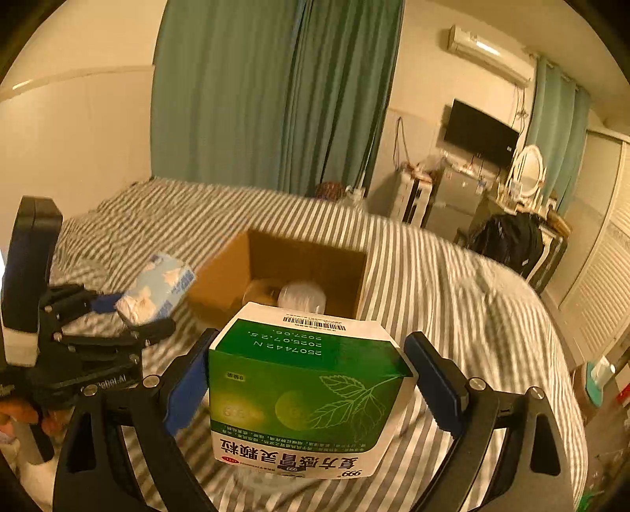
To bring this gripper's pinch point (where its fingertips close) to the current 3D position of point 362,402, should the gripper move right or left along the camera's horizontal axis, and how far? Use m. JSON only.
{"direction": "right", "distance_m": 0.018}

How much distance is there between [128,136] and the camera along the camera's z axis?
0.598 m

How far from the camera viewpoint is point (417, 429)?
207 mm

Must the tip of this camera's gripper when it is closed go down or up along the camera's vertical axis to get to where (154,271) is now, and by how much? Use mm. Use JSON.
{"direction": "up", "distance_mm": 31}

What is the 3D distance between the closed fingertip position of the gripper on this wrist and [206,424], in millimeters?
236

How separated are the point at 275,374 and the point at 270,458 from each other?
0.165 feet

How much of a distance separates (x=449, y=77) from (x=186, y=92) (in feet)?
6.913

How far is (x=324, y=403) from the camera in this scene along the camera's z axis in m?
0.084

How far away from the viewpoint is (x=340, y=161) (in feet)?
7.485

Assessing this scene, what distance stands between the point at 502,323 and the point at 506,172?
218.4 cm

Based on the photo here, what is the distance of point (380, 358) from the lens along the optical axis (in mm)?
96

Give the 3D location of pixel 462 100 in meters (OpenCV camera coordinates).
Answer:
(1.329, -1.483, 1.506)

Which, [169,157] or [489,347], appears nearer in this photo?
[489,347]

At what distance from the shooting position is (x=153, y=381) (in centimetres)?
6.6

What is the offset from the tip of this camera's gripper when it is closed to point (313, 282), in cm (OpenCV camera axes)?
(-0.4, -0.3, 31.9)

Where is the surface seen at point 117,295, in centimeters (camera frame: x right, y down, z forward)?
(-18.0, 2.8, 16.6)

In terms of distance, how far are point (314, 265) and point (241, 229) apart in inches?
10.65

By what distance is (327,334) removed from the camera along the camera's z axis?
110 mm

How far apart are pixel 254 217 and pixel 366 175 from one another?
1841 mm

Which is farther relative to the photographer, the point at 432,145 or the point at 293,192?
the point at 293,192

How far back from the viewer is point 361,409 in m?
0.085

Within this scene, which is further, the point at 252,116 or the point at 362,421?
the point at 252,116

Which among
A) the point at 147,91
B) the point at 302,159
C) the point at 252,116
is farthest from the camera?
the point at 302,159

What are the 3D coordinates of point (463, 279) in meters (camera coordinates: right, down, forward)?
(0.374, 0.035, 0.532)

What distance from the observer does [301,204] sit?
27.69 inches

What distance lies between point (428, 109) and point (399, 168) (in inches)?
25.89

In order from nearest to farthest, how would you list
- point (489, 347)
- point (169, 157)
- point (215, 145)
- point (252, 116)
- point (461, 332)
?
point (489, 347), point (461, 332), point (169, 157), point (215, 145), point (252, 116)
